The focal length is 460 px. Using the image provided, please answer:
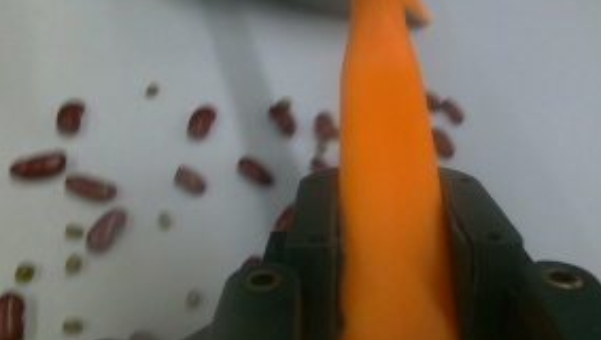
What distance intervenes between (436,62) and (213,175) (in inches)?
5.31

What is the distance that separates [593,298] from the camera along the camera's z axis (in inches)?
2.35

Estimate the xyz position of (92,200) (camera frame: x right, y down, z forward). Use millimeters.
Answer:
(-72, 11, 168)

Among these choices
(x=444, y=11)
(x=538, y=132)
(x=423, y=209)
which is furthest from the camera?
(x=444, y=11)

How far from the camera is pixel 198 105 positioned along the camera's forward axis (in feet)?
0.657

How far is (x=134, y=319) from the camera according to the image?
147mm

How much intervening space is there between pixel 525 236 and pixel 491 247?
0.133m

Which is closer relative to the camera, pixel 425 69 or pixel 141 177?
pixel 141 177

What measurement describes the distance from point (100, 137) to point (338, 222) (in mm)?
131

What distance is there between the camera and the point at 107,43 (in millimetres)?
213

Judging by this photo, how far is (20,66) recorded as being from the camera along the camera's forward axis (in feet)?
0.651

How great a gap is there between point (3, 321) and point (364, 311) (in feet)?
0.384

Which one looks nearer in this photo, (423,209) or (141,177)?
(423,209)

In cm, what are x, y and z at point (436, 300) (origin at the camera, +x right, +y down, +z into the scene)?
(2.3, 2.2, 7.6)

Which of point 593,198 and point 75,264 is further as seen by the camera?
point 593,198

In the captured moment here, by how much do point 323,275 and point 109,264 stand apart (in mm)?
106

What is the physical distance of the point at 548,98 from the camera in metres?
0.238

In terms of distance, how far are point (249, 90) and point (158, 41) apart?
49 millimetres

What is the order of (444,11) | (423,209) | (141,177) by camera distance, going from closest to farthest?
(423,209) → (141,177) → (444,11)

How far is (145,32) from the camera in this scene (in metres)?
0.220

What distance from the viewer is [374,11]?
0.318 feet

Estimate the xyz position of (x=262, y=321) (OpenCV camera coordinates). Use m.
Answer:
(-0.005, 0.020, 0.061)

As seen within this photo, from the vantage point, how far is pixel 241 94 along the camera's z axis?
0.207 m
